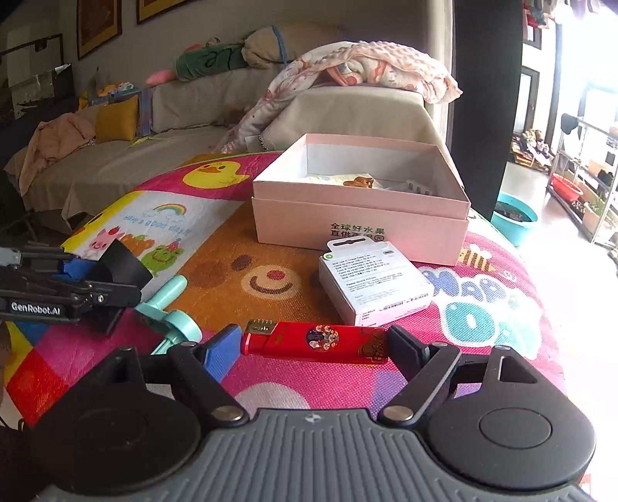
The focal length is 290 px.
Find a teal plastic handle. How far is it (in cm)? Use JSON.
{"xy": [170, 292], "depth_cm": 21.6}
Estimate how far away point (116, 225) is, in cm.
32.8
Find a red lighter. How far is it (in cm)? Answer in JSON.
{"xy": [315, 342], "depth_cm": 12.9}
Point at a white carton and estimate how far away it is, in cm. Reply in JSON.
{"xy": [375, 286], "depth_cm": 20.3}
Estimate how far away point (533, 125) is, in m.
2.45
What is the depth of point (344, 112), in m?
0.48
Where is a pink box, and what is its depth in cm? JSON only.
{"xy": [359, 216], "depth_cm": 24.5}
